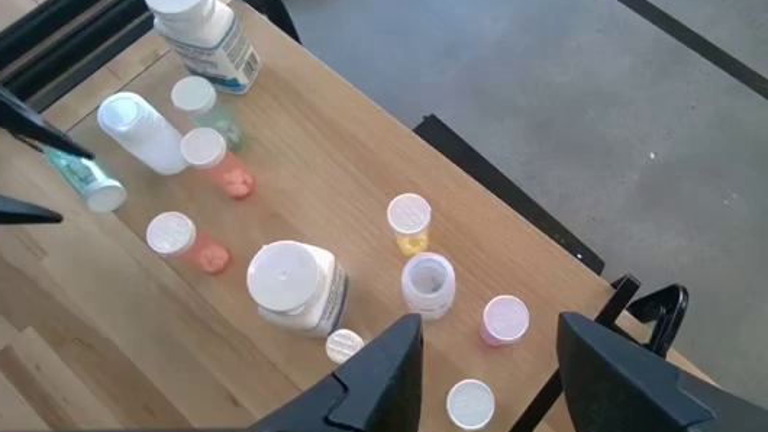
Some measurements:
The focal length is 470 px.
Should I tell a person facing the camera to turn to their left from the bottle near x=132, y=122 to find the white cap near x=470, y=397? yes
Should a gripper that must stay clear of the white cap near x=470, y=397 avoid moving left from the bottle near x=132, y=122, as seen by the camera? no
